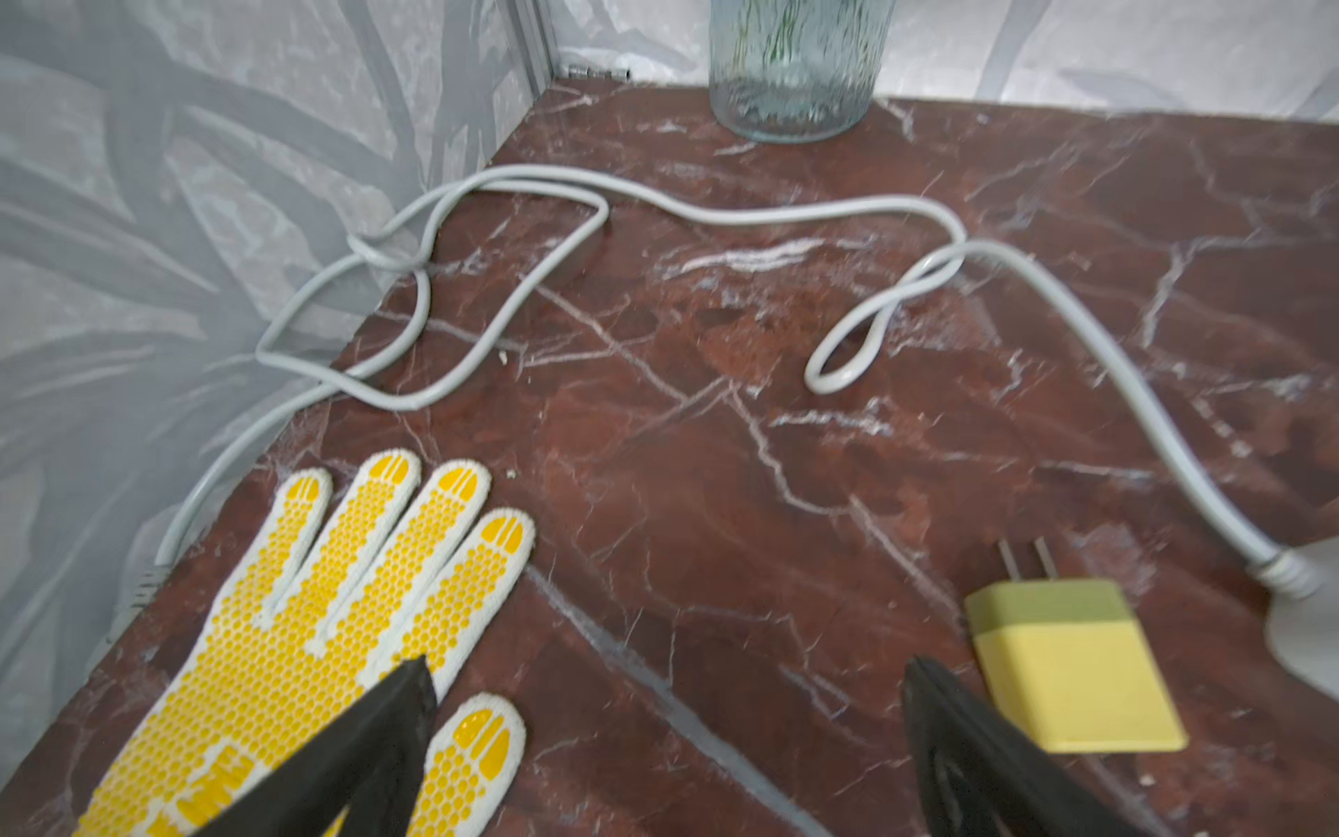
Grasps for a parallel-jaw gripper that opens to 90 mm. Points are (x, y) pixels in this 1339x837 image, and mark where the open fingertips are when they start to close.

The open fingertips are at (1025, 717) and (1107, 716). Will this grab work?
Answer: No

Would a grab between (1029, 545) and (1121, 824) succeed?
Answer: Yes

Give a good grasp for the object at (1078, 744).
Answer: [[930, 571], [1191, 782]]

